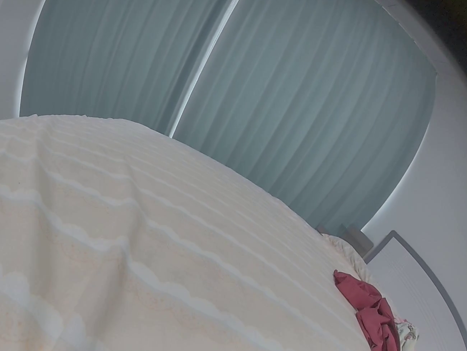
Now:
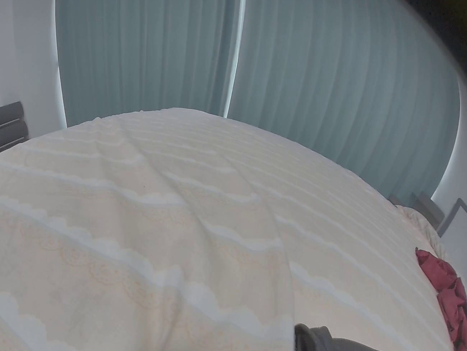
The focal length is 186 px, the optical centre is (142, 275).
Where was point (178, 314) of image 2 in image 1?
out of view
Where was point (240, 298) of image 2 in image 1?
[47, 292]
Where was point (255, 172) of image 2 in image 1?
[155, 182]
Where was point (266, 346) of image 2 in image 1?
[55, 343]
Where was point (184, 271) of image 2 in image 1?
[2, 261]
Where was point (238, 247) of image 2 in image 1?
[76, 245]
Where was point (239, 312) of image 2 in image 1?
[35, 305]
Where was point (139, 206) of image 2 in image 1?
[2, 201]
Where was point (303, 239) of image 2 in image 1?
[170, 245]
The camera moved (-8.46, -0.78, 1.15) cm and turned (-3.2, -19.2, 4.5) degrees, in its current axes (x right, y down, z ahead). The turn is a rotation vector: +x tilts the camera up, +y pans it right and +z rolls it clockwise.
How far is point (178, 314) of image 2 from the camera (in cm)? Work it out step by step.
In image 1: out of view, so can't triangulate
Depth ≈ 10.6 cm
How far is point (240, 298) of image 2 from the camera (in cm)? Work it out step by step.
In image 1: (47, 292)
Lens distortion: too large to triangulate
Depth ≈ 11.3 cm
